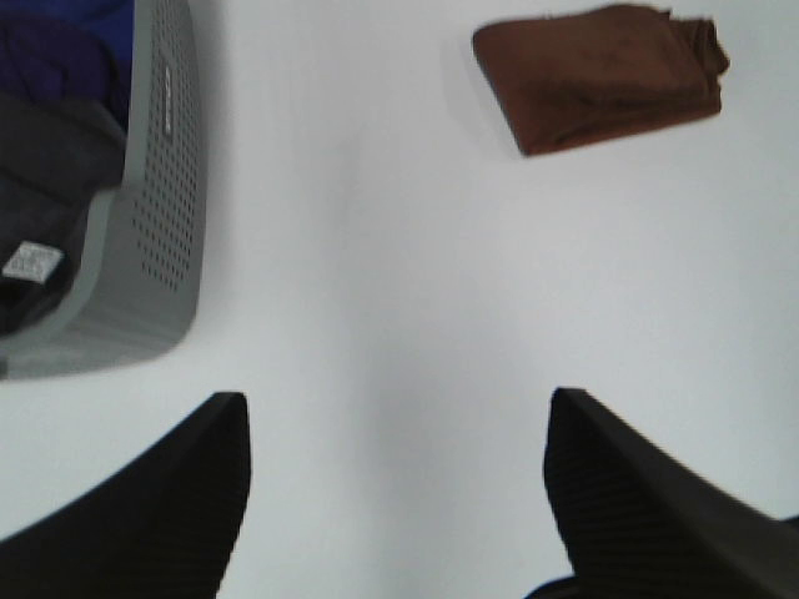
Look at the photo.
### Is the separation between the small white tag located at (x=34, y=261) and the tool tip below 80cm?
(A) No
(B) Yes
(B)

